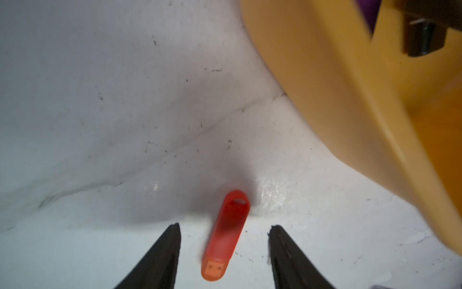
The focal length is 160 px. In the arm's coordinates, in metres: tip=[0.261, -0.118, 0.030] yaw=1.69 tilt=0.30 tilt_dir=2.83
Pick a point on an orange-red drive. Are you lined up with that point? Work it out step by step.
Orange-red drive: at (234, 209)
Going straight down, the gripper lands at: (226, 224)
Offset right in the picture ≈ 0.005 m
Offset up in the picture ≈ 0.009 m
Picture right, in the arm's axes = (cos(yaw), sin(yaw)) = (cos(1.69), sin(1.69)) = (-0.119, 0.993)
Picture up, in the arm's axes = (-sin(yaw), cos(yaw)) = (-0.993, -0.119)
Move = offset right × picture right + offset up × picture up = 0.005 × (-0.119, 0.993) + 0.009 × (-0.993, -0.119) = (-0.010, 0.004) m
New position = tip + move = (0.261, -0.118) + (-0.010, 0.004) = (0.251, -0.114) m
Length of the move = √((-0.010)² + 0.004²) = 0.011 m
Lined up (within 0.02 m)? 0.011 < 0.02, so yes
